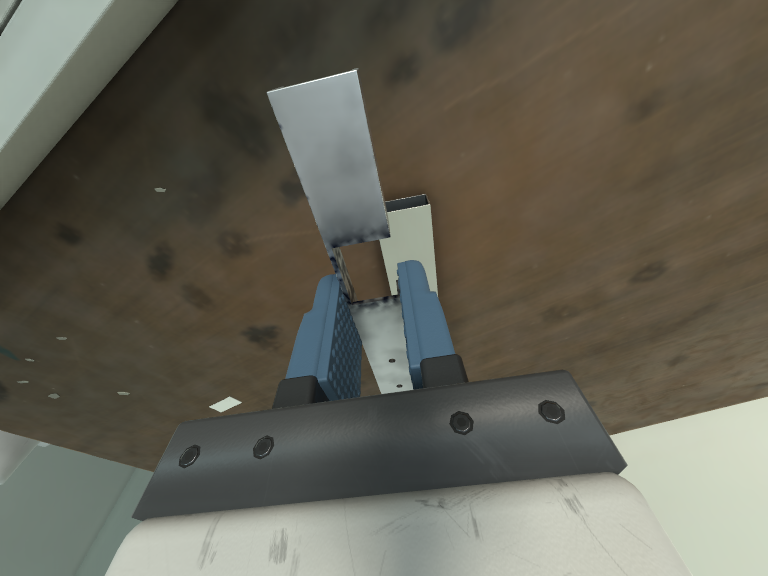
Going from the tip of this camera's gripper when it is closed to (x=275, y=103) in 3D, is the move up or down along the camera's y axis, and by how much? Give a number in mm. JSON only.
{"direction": "up", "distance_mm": 54}

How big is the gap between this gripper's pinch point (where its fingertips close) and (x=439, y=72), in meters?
0.139

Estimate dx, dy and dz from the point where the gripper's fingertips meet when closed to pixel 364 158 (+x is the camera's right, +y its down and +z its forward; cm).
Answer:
(-0.3, -4.3, -4.8)

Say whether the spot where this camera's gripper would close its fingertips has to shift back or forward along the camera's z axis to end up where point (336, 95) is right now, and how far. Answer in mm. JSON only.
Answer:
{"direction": "back", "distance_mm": 59}

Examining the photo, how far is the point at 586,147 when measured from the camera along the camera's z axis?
192 mm

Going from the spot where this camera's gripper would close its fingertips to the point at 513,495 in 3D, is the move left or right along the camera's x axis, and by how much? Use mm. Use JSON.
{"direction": "right", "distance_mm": 24}

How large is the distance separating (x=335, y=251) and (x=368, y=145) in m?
0.040

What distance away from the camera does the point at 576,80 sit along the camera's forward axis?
0.552 feet

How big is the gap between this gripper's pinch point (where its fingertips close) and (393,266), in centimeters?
9.8

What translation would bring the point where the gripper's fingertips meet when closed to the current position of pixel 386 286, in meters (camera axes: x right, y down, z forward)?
(0.005, -0.007, 0.134)

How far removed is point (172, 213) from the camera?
0.699 ft

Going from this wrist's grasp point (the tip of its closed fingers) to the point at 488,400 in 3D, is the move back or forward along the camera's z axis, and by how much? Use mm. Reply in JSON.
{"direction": "back", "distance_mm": 71}

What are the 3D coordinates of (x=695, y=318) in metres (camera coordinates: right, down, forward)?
(0.342, 0.033, 0.308)

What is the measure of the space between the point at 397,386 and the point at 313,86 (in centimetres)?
14.5

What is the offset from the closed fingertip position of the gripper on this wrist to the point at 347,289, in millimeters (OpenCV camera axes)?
(-12, -5, -15)

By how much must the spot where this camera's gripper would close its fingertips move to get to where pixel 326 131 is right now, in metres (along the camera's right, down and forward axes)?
(-0.013, -0.049, -0.053)

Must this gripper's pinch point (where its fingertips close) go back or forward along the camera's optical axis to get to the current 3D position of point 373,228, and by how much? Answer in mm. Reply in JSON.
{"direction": "back", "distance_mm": 34}

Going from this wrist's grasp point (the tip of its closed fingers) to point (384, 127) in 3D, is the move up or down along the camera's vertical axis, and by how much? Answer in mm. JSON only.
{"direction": "up", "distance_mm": 109}

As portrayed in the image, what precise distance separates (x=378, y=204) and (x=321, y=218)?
20 mm

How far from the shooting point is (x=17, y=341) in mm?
297
